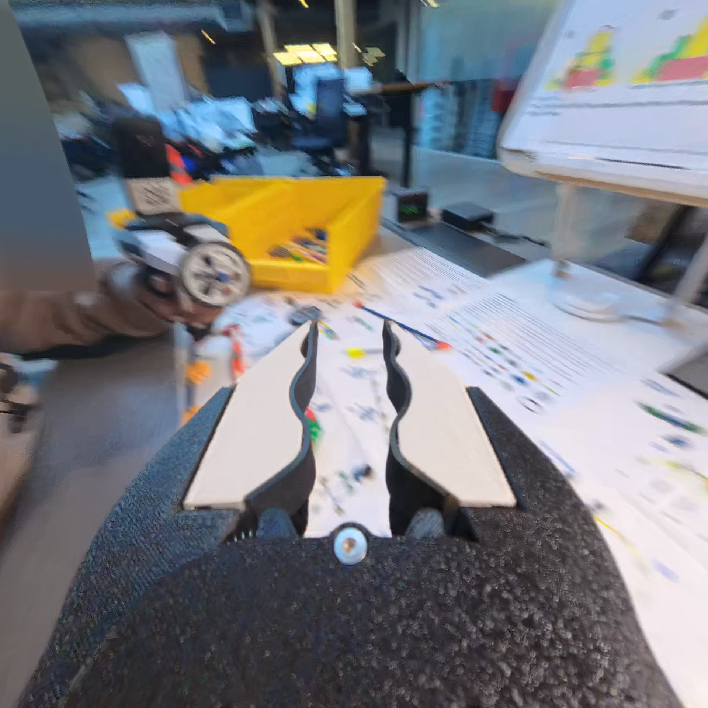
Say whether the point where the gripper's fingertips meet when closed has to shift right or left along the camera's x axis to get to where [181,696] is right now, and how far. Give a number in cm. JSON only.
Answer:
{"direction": "left", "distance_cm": 2.2}

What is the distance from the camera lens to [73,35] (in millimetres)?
4112

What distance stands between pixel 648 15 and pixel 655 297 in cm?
28.3

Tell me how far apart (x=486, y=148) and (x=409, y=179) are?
214.5 cm

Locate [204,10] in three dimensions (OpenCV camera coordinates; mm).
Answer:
(-2295, -5264, 4547)

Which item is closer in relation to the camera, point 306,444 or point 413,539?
point 413,539

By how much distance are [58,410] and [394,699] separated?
426 mm

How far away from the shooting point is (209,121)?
2.326m

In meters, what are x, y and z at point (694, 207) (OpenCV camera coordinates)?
(1.586, -0.683, 1.385)

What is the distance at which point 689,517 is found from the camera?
197 millimetres

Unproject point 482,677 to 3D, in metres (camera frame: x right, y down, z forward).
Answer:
(0.017, 0.042, 0.039)

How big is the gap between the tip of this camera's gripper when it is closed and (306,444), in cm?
8.7

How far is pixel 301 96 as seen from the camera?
3705 mm

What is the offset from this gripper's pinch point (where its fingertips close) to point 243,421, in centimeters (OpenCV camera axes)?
(-3.0, 3.3, -7.2)

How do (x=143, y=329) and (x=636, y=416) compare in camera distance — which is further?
(x=143, y=329)

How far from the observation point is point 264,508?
0.209 ft

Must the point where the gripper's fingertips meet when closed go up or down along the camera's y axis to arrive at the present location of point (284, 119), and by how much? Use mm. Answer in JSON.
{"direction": "up", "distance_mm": 3787}

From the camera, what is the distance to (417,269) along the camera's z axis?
48.8 cm

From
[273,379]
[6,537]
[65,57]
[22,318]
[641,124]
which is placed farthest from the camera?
[65,57]

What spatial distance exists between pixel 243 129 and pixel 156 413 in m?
2.891

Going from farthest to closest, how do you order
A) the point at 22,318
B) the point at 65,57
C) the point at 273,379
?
the point at 65,57 > the point at 22,318 > the point at 273,379

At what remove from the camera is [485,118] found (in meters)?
4.321

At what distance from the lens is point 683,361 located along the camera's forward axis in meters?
0.298

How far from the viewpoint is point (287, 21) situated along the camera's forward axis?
486.6 cm

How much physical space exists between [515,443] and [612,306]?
401mm

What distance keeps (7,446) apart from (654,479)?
529 millimetres

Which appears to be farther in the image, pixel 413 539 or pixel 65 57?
pixel 65 57
